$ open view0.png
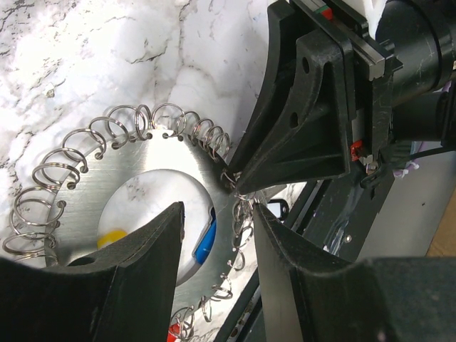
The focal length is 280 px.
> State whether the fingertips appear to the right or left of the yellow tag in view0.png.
right
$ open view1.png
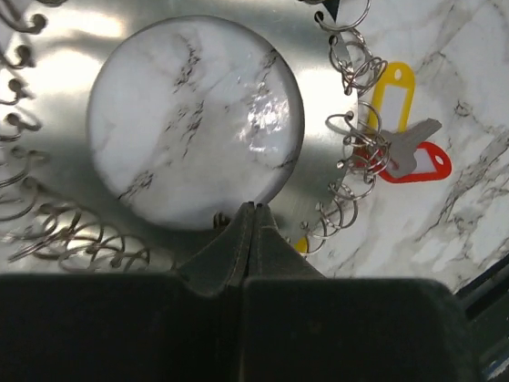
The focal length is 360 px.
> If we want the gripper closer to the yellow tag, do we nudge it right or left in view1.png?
right
